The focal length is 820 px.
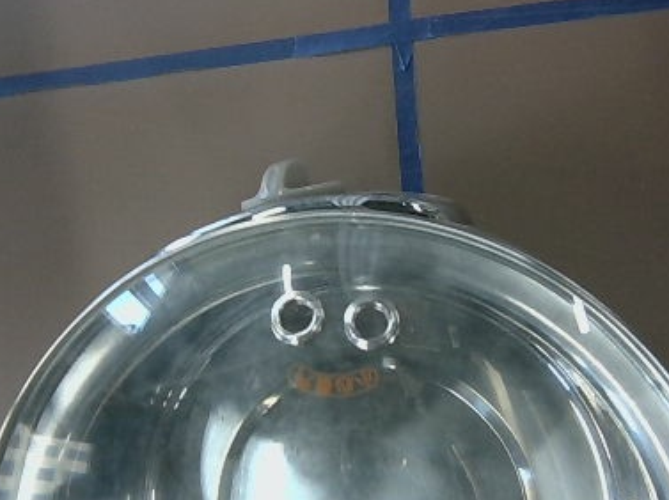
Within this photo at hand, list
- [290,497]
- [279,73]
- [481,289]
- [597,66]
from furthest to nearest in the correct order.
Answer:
1. [279,73]
2. [597,66]
3. [290,497]
4. [481,289]

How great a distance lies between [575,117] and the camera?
365mm

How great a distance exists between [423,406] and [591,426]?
0.060 metres

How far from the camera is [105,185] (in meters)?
0.404

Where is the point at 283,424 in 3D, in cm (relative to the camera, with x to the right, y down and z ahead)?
(-1.9, 6.4, 29.7)

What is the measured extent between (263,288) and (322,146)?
0.131m

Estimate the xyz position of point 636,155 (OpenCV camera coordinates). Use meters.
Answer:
(0.133, -0.042, 0.360)

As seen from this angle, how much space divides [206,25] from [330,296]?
18.4 centimetres

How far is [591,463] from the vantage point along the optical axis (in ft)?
0.907

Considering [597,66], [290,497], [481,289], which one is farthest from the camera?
[597,66]

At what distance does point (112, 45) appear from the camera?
40.5cm

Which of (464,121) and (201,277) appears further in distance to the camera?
(464,121)

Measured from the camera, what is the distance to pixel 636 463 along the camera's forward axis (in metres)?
0.255

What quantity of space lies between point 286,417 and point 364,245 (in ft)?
0.262

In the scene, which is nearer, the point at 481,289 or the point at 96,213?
the point at 481,289

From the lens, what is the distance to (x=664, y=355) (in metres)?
0.356

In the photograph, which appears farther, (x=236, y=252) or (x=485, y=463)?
(x=485, y=463)

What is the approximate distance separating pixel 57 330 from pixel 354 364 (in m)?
0.184

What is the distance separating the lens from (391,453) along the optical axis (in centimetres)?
29.8

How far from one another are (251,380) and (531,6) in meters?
0.210

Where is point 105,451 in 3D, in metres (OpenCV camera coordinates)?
(-0.077, 0.068, 0.277)

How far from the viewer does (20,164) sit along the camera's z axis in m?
0.412

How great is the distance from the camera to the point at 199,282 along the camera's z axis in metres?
0.266
